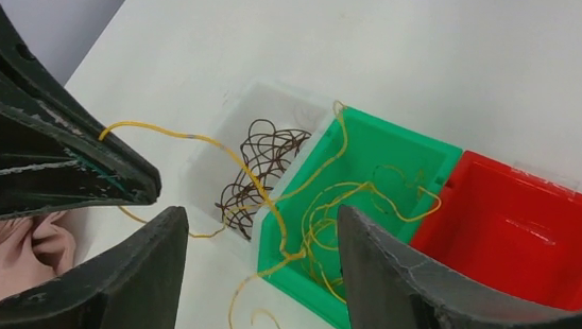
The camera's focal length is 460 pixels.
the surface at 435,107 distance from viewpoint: 0.509 meters
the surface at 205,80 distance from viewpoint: 0.653 meters
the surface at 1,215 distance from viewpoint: 0.191 meters
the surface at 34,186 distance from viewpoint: 0.194 meters
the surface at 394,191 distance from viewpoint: 0.466 meters
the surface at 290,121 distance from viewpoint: 0.540 meters
